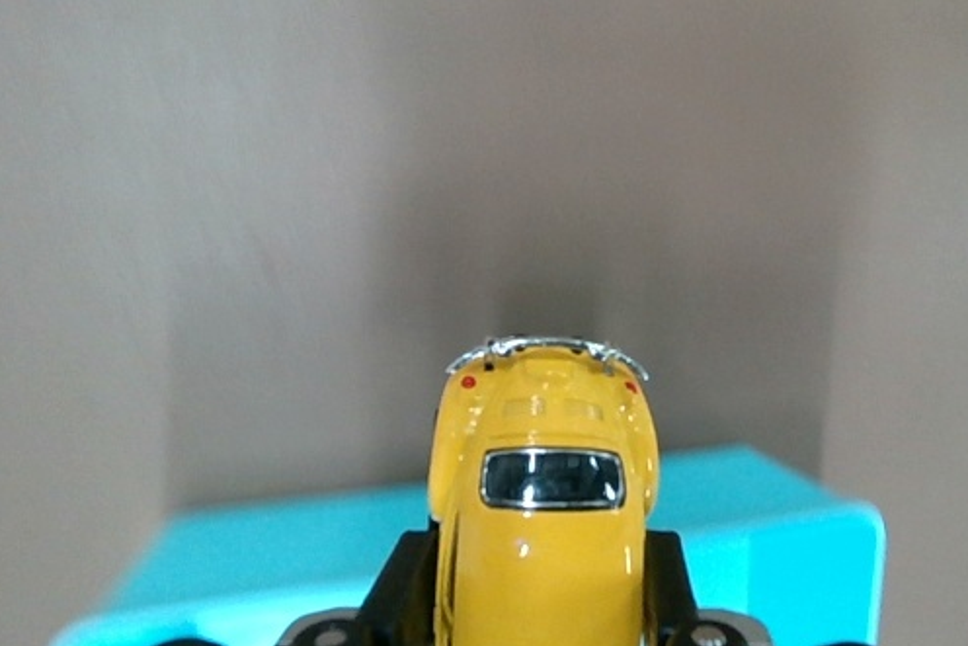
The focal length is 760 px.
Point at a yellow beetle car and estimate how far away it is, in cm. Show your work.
Pixel: (543, 475)
Edge pixels: (439, 540), (642, 548)
Size in pixels = sqrt((642 - 439)^2 + (548 - 540)^2) = 203 px
True size: about 3.8 cm
Depth = focal length * true size / size in pixels = 760 * 3.8 / 203 = 14.2 cm
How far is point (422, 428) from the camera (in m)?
0.364
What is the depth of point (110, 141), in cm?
30.7
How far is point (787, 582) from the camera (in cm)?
39.7
